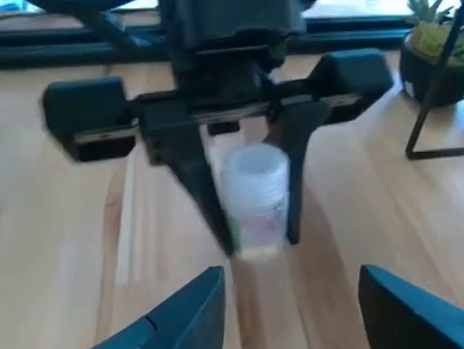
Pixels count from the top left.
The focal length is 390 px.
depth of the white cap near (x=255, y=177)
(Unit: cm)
18.0 centimetres
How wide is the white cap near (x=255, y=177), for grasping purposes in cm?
3.1 centimetres
